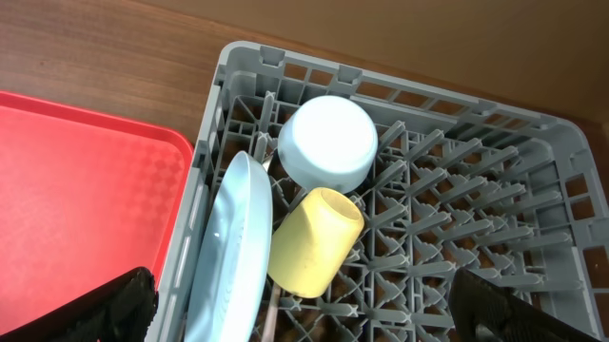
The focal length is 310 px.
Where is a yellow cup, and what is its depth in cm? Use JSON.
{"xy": [316, 236], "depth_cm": 26.3}
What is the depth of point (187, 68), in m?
0.44
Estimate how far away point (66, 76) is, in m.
0.40
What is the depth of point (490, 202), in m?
0.41
